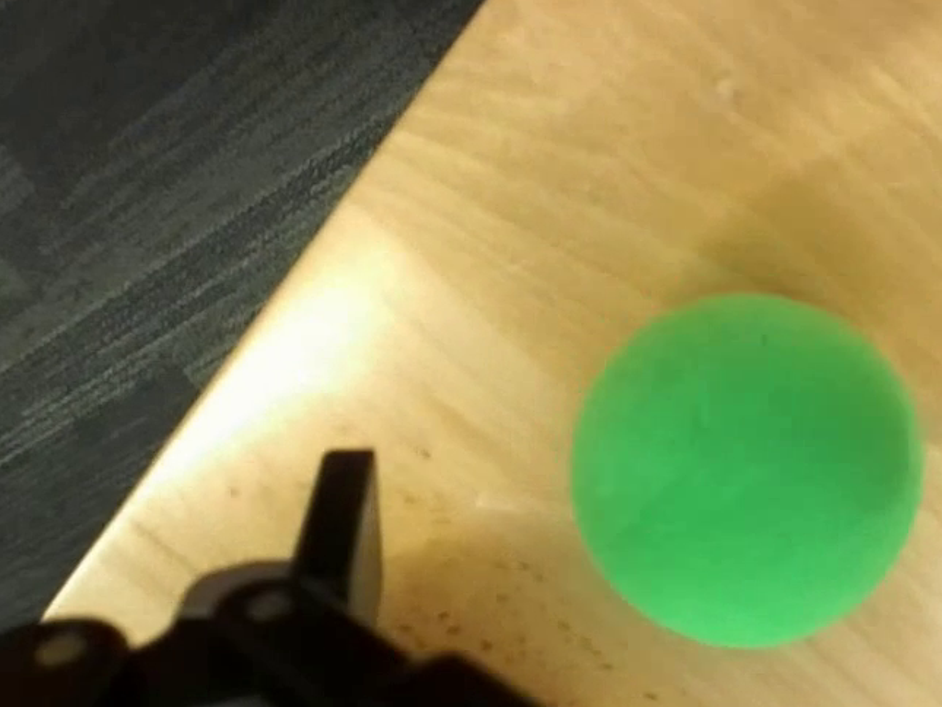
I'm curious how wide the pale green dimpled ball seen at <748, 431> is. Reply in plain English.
From the image, the width of the pale green dimpled ball seen at <748, 431> is estimated at 5.4 cm.
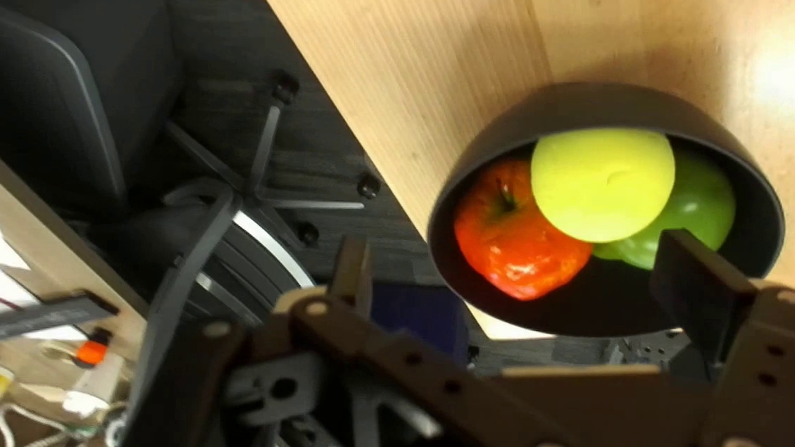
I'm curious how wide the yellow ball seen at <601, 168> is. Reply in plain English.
From the image, the width of the yellow ball seen at <601, 168> is estimated at 6.0 cm.
